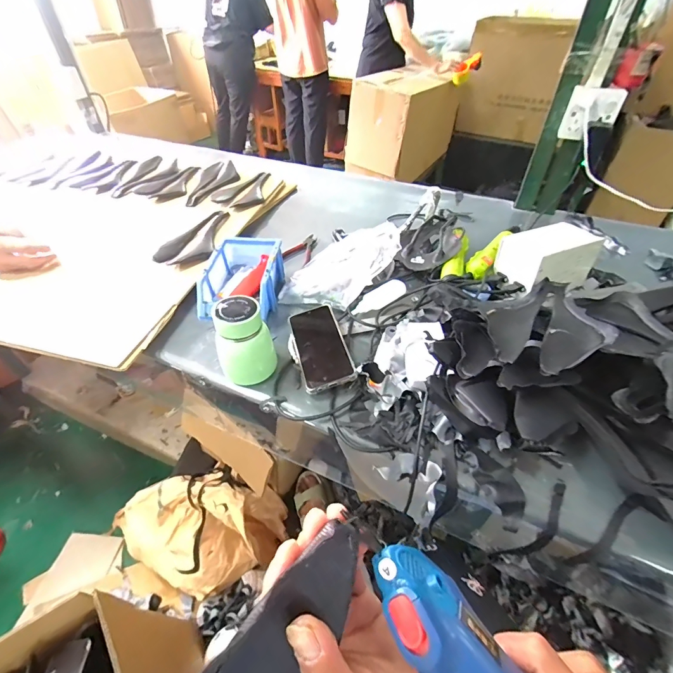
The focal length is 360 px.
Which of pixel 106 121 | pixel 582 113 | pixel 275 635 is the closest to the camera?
pixel 275 635

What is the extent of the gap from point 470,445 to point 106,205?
1.059 m

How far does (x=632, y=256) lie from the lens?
0.771 meters

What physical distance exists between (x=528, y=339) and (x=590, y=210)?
2.091m

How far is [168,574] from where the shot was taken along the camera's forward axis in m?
1.018

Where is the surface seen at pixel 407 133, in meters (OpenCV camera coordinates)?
(0.450, -1.281, 2.284)

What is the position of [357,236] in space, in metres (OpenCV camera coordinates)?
(0.037, -0.176, 0.639)

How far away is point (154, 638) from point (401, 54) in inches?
102.40

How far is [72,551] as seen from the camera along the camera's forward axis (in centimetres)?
114.7

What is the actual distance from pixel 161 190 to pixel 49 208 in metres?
0.284

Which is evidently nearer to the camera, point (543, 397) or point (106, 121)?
point (543, 397)

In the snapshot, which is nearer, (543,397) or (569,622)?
(543,397)

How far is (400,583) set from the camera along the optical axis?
7.57 inches

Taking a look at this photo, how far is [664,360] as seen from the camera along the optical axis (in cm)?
45.8

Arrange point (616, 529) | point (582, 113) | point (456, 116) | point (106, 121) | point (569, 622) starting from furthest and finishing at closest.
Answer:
point (456, 116) → point (106, 121) → point (569, 622) → point (582, 113) → point (616, 529)

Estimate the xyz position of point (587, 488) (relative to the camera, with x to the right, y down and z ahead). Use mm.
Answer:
(309, 186, 445)

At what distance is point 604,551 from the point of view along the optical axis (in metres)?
0.407

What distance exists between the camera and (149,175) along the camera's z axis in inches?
41.78

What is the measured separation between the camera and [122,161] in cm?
111.2

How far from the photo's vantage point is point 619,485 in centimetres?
43.6

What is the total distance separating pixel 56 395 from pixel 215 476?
3.083 ft

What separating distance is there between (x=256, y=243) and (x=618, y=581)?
73.0cm

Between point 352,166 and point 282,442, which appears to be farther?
point 352,166
